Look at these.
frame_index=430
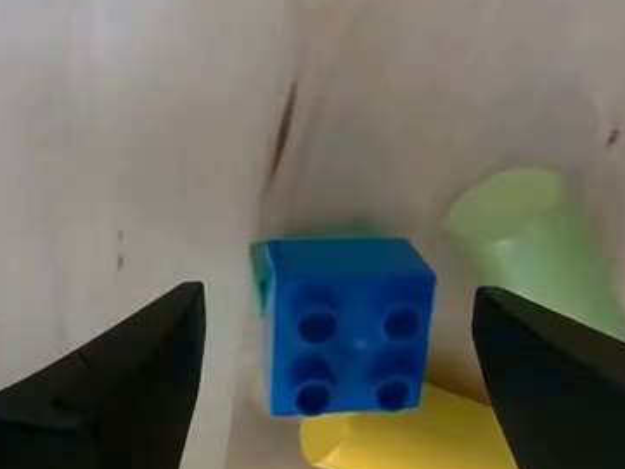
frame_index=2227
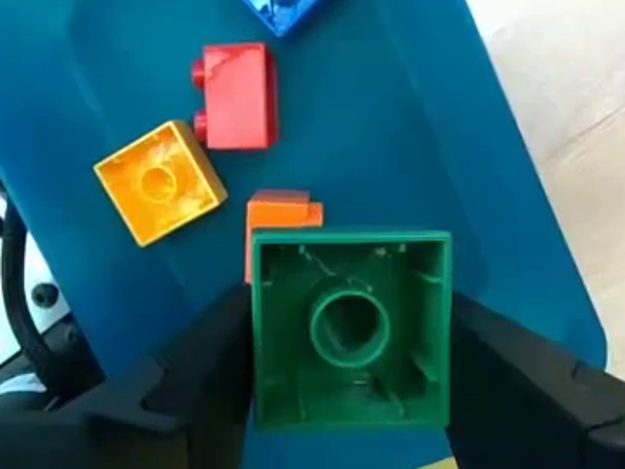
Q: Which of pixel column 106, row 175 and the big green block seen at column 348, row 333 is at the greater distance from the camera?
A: pixel column 106, row 175
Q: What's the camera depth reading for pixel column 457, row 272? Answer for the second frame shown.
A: about 21.6 centimetres
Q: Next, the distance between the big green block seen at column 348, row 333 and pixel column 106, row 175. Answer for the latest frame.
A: about 12.0 centimetres
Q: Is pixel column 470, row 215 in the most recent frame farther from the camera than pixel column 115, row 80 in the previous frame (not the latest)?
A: yes
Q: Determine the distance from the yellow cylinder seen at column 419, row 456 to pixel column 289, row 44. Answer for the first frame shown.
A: about 11.0 centimetres
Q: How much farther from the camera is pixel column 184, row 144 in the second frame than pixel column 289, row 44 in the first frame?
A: 4.7 centimetres
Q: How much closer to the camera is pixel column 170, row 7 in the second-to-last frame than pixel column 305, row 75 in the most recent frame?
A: 7.7 centimetres
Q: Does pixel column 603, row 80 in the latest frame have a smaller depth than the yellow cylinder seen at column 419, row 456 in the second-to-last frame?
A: no
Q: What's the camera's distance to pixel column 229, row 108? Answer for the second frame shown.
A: about 17.0 centimetres
